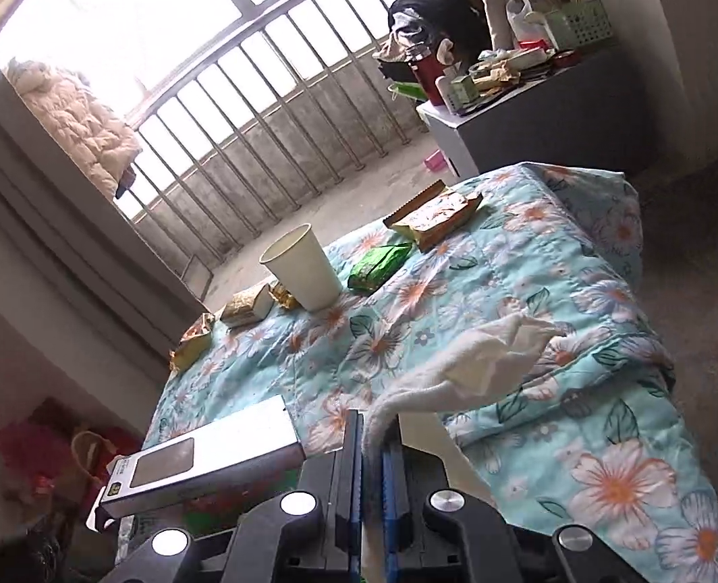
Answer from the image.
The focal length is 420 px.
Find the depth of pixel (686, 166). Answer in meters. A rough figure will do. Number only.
0.94
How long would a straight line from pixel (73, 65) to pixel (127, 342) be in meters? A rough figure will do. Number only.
1.83
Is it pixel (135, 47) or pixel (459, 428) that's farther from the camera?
pixel (135, 47)
